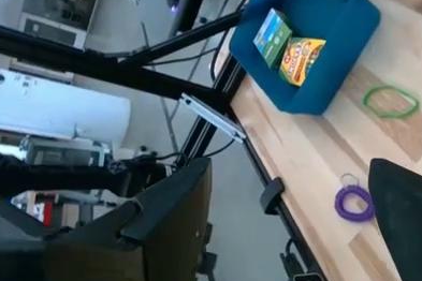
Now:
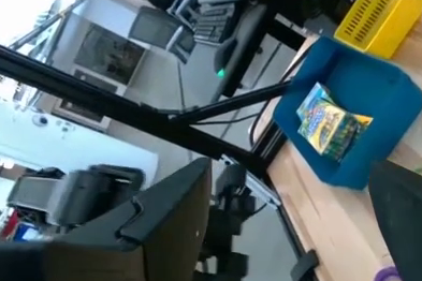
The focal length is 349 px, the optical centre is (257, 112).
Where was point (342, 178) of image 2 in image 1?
[300, 106]
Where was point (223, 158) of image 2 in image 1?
[184, 97]
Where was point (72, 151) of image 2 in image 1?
[39, 107]
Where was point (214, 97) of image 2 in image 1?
[170, 34]
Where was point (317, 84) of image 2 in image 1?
[272, 10]
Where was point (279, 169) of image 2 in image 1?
[242, 103]
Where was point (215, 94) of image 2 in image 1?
[171, 31]
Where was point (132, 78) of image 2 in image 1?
[91, 23]
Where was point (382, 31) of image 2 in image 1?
out of view
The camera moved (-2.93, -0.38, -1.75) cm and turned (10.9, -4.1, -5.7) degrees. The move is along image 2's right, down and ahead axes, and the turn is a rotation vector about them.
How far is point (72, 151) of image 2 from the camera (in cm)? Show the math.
Match in image 1: (39, 107)
Lens distortion: small
Corrected for the turn = (39, 107) rotated by (-10.9, 4.1, 5.7) degrees = (69, 153)
Parallax in x = 69 − 72 = -3 px, too small to triangulate
Estimated depth ≈ 365.2 cm
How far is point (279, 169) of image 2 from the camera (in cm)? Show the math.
Match in image 1: (242, 103)
Lens distortion: small
Corrected for the turn = (242, 103) rotated by (-10.9, 4.1, 5.7) degrees = (265, 170)
Parallax in x = 265 − 279 = -14 px
Pixels from centre = 265 − 257 = 8 px
Depth = (focal length × move right − pixels from centre × move ahead) / parallax = (349 × (-2.93) − 8 × (-1.75)) / (-14) = (-1022.57 − (-14)) / (-14) = -1008.57 / (-14) = 72.0 cm
